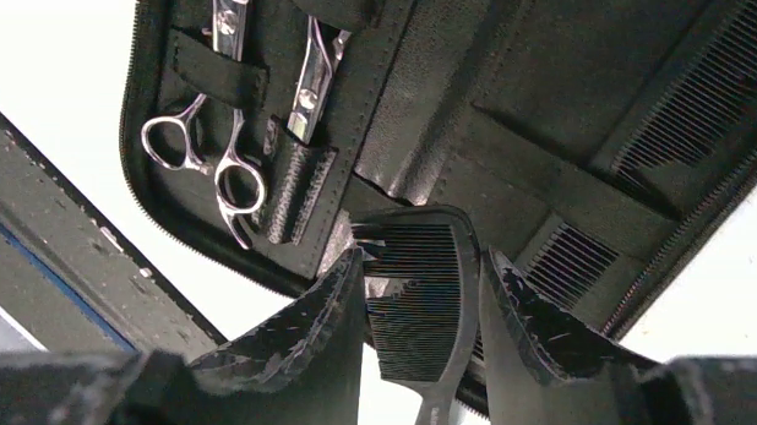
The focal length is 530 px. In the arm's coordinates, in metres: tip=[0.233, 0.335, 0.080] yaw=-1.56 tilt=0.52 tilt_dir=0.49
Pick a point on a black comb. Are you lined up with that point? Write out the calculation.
Black comb: at (417, 241)
Where the gripper would land: (425, 258)
Error right in the image: about 0.000 m
Error up in the image: about 0.009 m
Image right, in the arm's axes = (cos(yaw), sin(yaw)) = (cos(-1.56), sin(-1.56)) = (0.011, -1.000)
Image up, in the arm's axes = (-sin(yaw), cos(yaw)) = (1.000, 0.011)
Move = error right * image right + error up * image up = 0.000 * (0.011, -1.000) + 0.009 * (1.000, 0.011) = (0.009, 0.000) m
New position = tip + move = (0.233, 0.335) + (0.009, 0.000) = (0.242, 0.335) m
Length of the move = sqrt(0.009^2 + 0.000^2) = 0.009 m
Lined up (within 0.02 m)? 0.009 < 0.02, so yes
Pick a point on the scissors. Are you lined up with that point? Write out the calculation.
Scissors: at (323, 55)
Where the gripper would land: (425, 258)
Error right in the image: about -0.050 m
Error up in the image: about 0.046 m
Image right, in the arm's axes = (cos(yaw), sin(yaw)) = (cos(-1.56), sin(-1.56)) = (0.011, -1.000)
Image up, in the arm's axes = (-sin(yaw), cos(yaw)) = (1.000, 0.011)
Move = error right * image right + error up * image up = -0.050 * (0.011, -1.000) + 0.046 * (1.000, 0.011) = (0.045, 0.051) m
New position = tip + move = (0.233, 0.335) + (0.045, 0.051) = (0.278, 0.386) m
Length of the move = sqrt(0.045^2 + 0.051^2) = 0.068 m
Lined up (within 0.02 m)? 0.068 >= 0.02, so no
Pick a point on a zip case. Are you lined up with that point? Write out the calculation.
Zip case: at (586, 67)
Where the gripper would land: (425, 258)
Error right in the image: about 0.040 m
Error up in the image: about 0.047 m
Image right, in the arm's axes = (cos(yaw), sin(yaw)) = (cos(-1.56), sin(-1.56)) = (0.011, -1.000)
Image up, in the arm's axes = (-sin(yaw), cos(yaw)) = (1.000, 0.011)
Move = error right * image right + error up * image up = 0.040 * (0.011, -1.000) + 0.047 * (1.000, 0.011) = (0.047, -0.039) m
New position = tip + move = (0.233, 0.335) + (0.047, -0.039) = (0.280, 0.296) m
Length of the move = sqrt(0.047^2 + (-0.039)^2) = 0.061 m
Lined up (within 0.02 m)? 0.061 >= 0.02, so no
